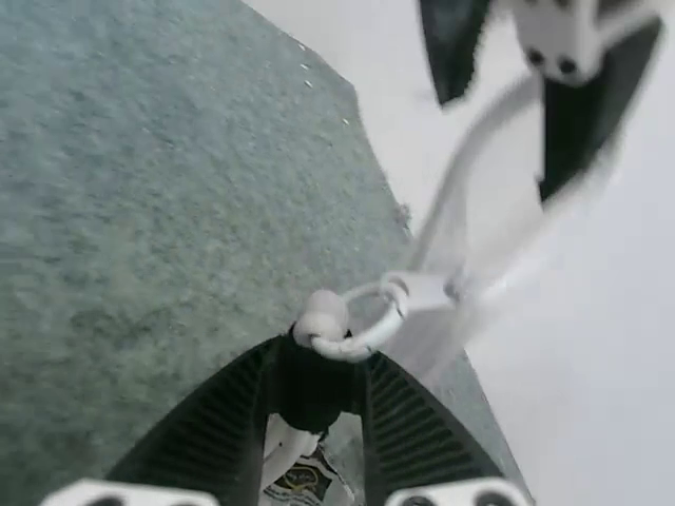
Prompt: What's the distance to pixel (x=373, y=403) from the camera position? [inches] Roughly is fine. Digits only.
Response: 4

Prompt: Judging from the image, how far is pixel (x=567, y=474) from pixel (x=25, y=30)? [inches] Roughly is fine. Digits only.
Response: 20

Prompt: Looking at this photo, what's the depth of pixel (x=271, y=190)? [inches] Roughly is fine. Digits only.
Response: 14

Prompt: Need depth of pixel (x=65, y=229) from the camera. [inches] Roughly is fine. Digits only.
Response: 9

Prompt: depth from camera for pixel (x=25, y=30)
[inches] Roughly is fine. Digits only.
Response: 10

Prompt: Quick one: depth of pixel (x=591, y=456)? [inches] Roughly is fine. Digits only.
Response: 16

Prompt: Is pixel (x=8, y=447) at less than 10 inches from the camera?
Response: Yes.

